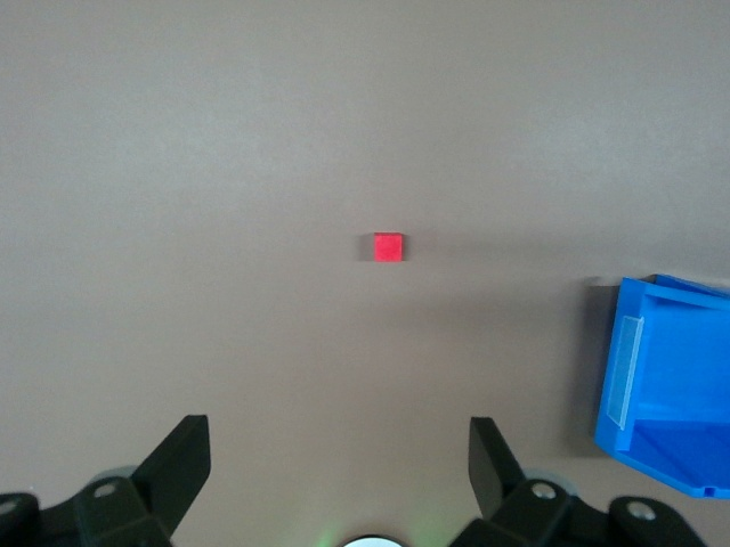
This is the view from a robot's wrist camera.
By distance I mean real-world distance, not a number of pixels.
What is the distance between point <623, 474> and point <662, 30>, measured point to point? 62.7 cm
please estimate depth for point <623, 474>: 67.2 cm
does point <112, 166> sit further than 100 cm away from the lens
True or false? false
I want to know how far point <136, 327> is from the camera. 63.1 cm
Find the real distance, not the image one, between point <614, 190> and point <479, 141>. 19.6 cm
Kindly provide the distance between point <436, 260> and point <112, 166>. 45.6 cm
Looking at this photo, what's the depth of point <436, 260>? 61.1 cm
